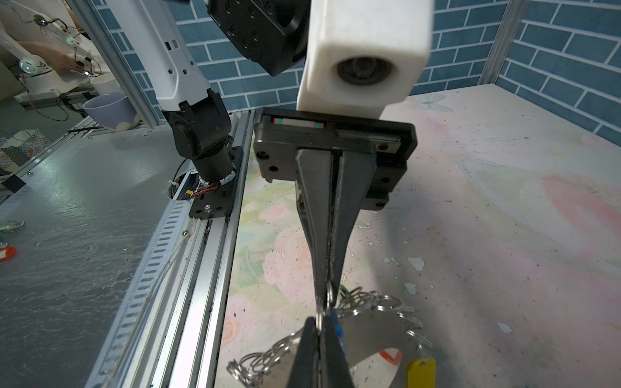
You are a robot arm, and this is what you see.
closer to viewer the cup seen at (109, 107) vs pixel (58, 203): pixel (58, 203)
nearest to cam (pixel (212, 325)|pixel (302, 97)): pixel (302, 97)
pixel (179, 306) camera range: 10.9 in
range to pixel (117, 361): 9.5 in
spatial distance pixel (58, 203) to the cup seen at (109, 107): 11.7 in
